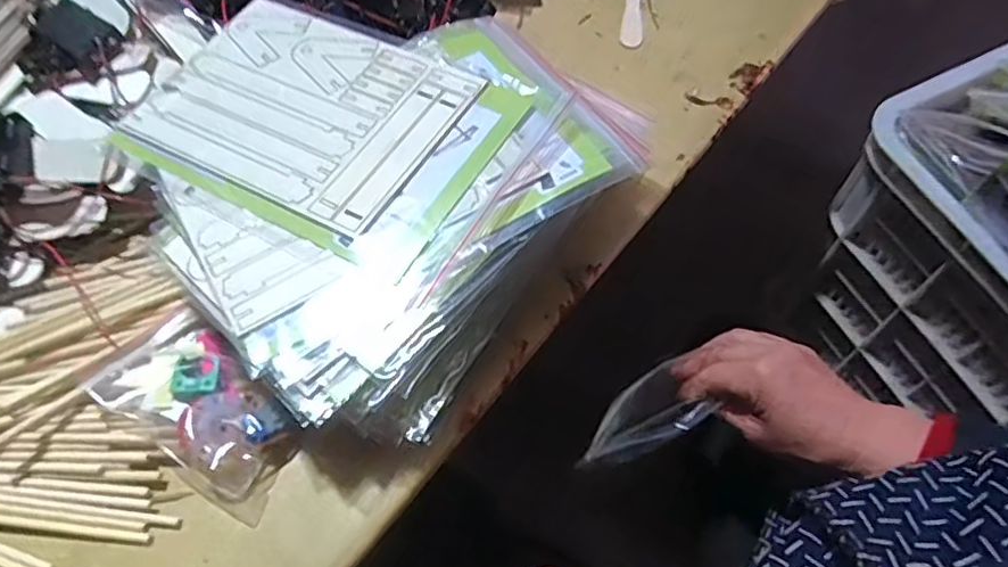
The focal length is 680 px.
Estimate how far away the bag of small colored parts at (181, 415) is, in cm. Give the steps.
Opposite edges: (101, 369), (260, 519)
Actual size ≈ 12.3 cm
Size in the image = √((260 − 101)² + (519 − 369)²) = 219 px
Distance from the camera = focal length × actual size / size in the image = 680 × 12.3 / 219 = 38.2 cm
